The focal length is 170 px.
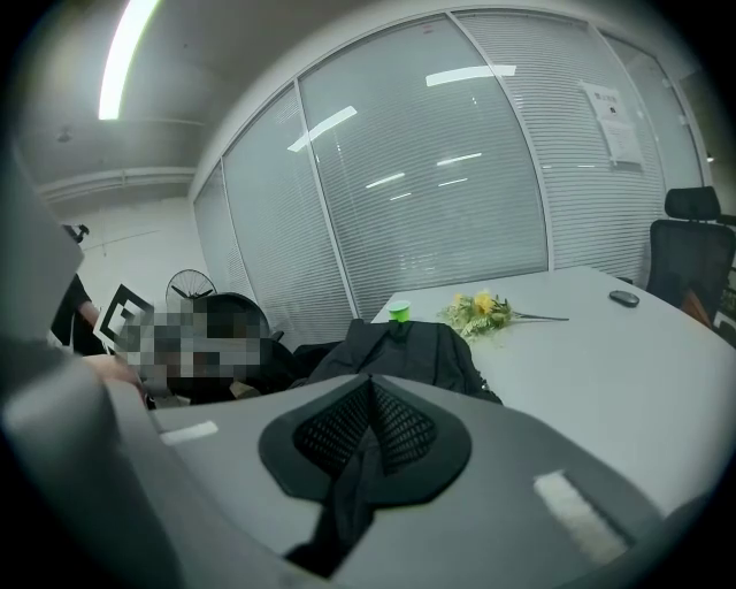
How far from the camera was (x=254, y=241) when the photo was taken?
1.252 metres

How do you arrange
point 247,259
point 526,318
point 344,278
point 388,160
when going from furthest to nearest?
1. point 247,259
2. point 344,278
3. point 388,160
4. point 526,318

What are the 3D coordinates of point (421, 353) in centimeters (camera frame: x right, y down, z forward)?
(9.8, 12.0, 31.5)

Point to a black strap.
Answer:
(339,506)

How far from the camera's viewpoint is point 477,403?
67 mm

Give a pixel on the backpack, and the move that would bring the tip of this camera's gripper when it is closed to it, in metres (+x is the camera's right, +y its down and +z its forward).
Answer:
(403, 352), offset (0.077, 0.077, 0.246)

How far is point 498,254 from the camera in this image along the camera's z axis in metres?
0.679

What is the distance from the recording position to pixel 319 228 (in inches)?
39.05

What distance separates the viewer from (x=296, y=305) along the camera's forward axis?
1293 millimetres

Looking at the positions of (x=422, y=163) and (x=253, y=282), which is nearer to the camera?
(x=422, y=163)

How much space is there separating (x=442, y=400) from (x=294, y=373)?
1.564 ft

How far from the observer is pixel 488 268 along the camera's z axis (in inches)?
28.26

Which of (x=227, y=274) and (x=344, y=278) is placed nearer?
(x=344, y=278)

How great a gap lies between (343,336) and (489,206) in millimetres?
1156

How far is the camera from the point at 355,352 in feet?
1.188

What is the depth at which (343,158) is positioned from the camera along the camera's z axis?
2.624 feet

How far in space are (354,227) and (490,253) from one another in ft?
2.275

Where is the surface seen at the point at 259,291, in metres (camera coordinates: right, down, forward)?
(-1.014, 0.004, 1.433)

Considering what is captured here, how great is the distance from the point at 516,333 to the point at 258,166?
5.667 feet
